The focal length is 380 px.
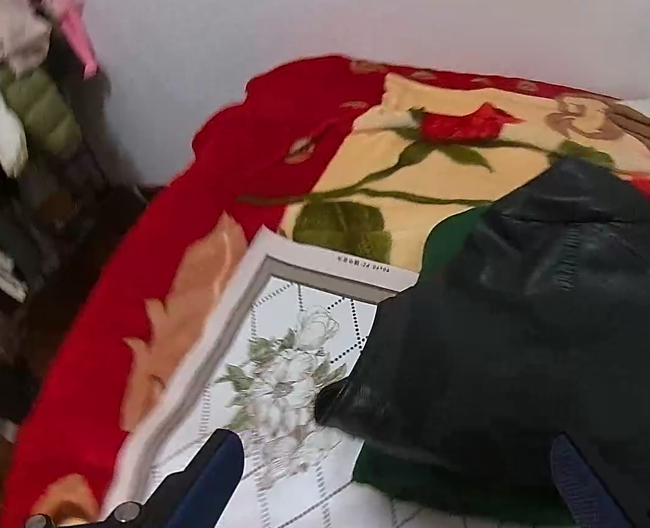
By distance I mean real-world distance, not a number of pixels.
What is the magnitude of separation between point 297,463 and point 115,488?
0.213 meters

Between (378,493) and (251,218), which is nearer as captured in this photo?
(378,493)

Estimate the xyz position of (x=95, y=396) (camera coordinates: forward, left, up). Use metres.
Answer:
(0.380, 0.292, -0.147)

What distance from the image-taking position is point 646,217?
21.2cm

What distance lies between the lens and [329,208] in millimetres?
508

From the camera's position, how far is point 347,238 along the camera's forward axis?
46.2 centimetres

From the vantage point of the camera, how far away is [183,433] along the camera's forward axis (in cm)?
33.9

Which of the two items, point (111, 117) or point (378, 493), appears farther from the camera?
point (111, 117)

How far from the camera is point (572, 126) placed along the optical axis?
22.26 inches

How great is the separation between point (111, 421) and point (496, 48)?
1.043 meters

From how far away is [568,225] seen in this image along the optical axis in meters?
0.237

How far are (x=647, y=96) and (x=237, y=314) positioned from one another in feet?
3.424

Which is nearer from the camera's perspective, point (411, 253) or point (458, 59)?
point (411, 253)

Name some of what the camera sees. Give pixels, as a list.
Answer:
- black leather jacket (546, 323)

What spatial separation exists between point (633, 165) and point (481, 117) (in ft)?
0.936

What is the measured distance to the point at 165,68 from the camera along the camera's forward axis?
1105 millimetres

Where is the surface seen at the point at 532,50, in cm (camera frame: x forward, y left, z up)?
(71.2, -46.8, 54.9)

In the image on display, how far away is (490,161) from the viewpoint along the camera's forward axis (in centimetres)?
52.2
